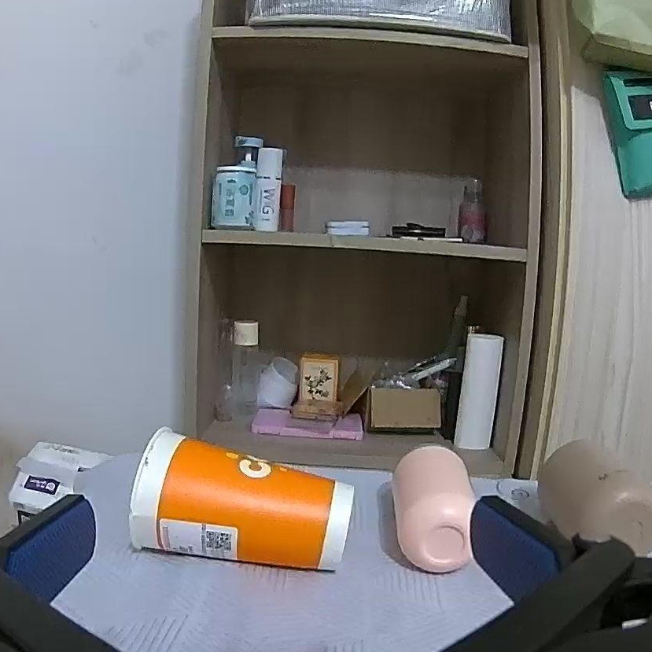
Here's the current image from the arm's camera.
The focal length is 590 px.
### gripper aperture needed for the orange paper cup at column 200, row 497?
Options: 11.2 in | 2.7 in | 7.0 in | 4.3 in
2.7 in

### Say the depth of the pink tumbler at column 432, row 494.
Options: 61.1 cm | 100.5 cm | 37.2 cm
37.2 cm

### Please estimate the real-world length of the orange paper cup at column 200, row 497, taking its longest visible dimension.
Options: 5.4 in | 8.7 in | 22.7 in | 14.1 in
5.4 in

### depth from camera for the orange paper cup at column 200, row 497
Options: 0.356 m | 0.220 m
0.356 m

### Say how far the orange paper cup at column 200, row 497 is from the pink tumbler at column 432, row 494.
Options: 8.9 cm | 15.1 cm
15.1 cm

